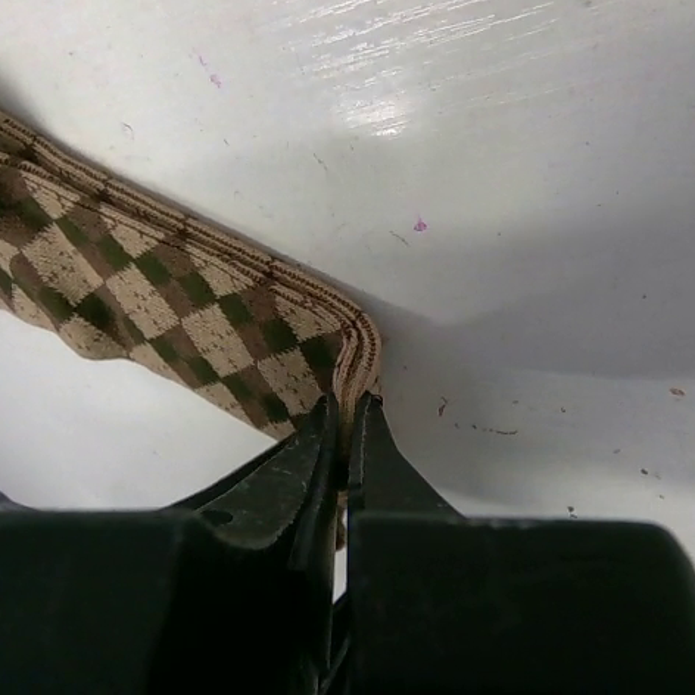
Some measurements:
> Is the tan argyle sock inside 80mm of the manipulator's finger tips?
A) Yes B) No
B)
